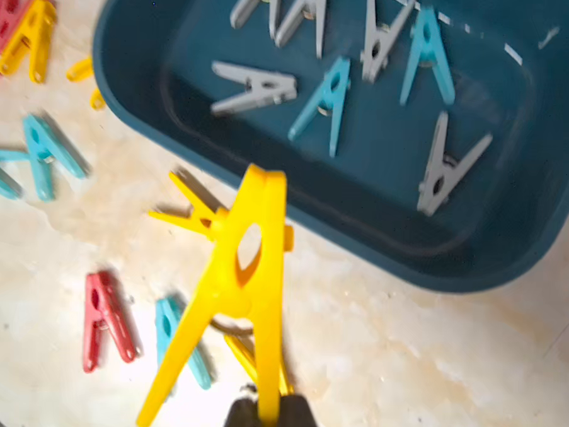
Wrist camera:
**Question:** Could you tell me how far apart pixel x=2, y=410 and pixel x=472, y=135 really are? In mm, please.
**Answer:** About 333 mm

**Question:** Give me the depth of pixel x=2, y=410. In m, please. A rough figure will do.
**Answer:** About 0.26 m

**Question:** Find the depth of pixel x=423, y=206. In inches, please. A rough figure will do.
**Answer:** About 10 in

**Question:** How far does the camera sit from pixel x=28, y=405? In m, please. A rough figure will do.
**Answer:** About 0.26 m

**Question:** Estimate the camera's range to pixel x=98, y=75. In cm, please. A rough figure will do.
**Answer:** About 21 cm

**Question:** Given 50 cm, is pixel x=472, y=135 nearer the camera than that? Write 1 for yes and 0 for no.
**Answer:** 1

